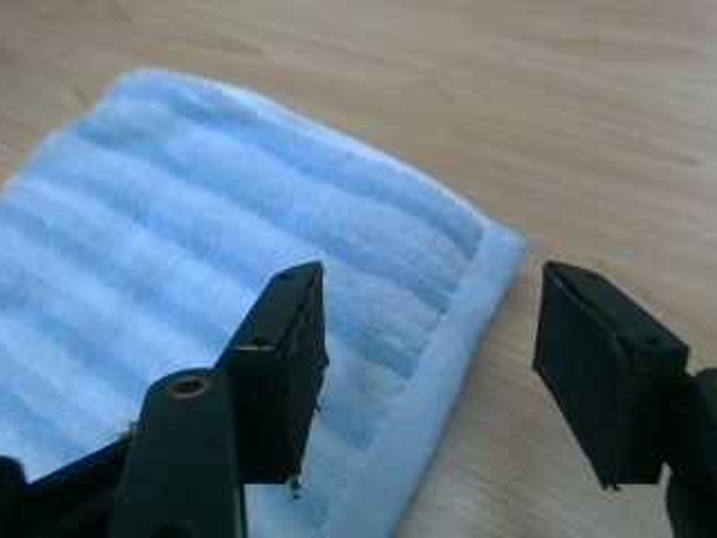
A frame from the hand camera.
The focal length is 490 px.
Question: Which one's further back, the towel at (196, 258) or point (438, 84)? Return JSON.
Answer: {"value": "point (438, 84)"}

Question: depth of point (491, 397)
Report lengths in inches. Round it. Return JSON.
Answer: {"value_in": 5}

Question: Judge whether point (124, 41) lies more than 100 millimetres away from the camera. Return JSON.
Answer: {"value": true}

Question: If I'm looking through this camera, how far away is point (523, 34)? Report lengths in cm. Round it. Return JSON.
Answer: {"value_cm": 21}

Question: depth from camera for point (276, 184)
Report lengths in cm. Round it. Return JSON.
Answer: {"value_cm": 14}

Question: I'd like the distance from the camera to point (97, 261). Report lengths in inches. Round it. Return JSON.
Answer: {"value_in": 5}

